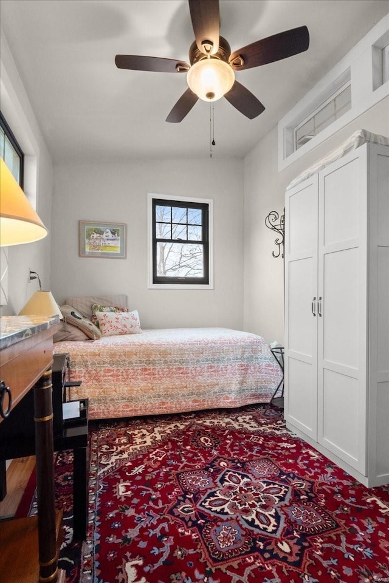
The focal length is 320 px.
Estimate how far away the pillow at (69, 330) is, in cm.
299.6
